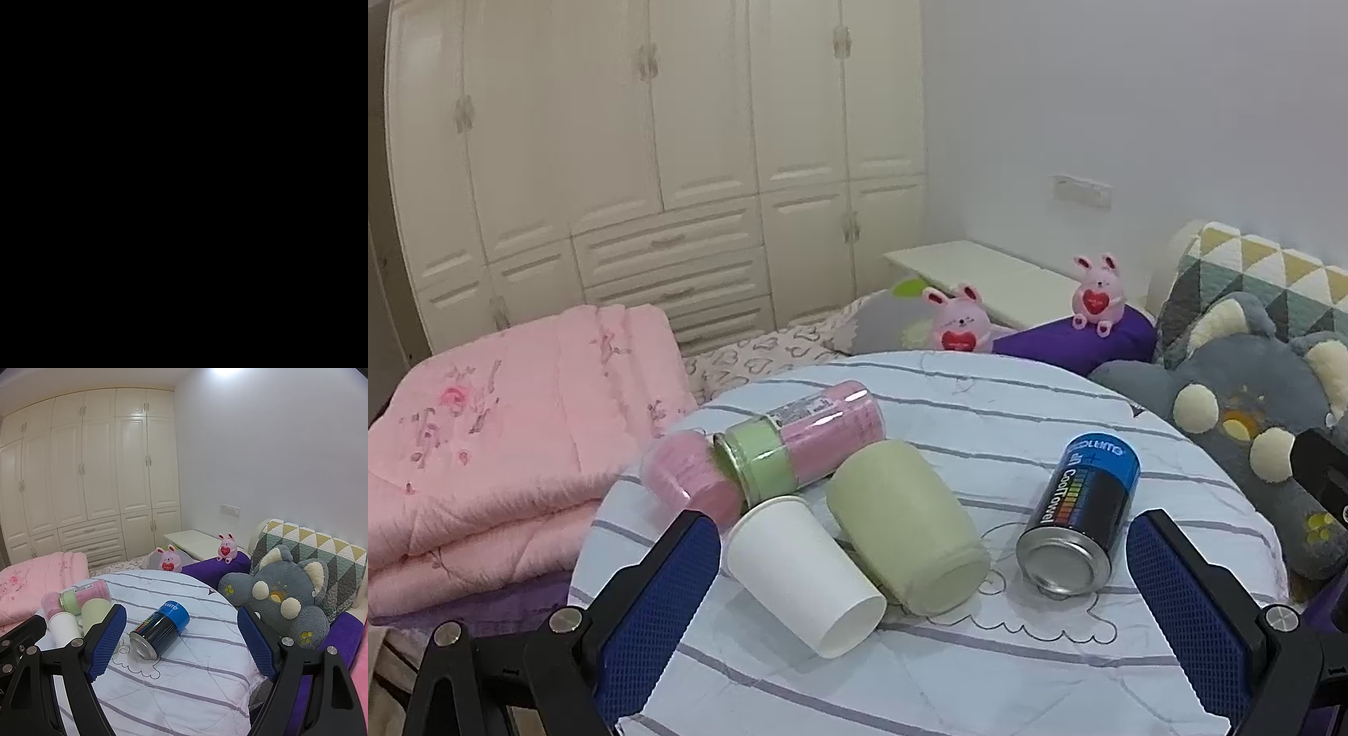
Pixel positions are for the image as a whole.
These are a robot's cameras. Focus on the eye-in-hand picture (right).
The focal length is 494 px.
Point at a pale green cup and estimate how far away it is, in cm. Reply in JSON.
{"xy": [906, 528], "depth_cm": 28.6}
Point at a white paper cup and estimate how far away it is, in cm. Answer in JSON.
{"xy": [806, 573], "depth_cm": 25.5}
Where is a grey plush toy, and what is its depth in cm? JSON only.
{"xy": [1250, 422], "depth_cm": 71.1}
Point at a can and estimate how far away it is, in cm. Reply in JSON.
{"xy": [1079, 513], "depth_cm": 28.5}
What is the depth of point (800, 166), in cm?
187.7
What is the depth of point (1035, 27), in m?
1.330
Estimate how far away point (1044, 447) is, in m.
0.435
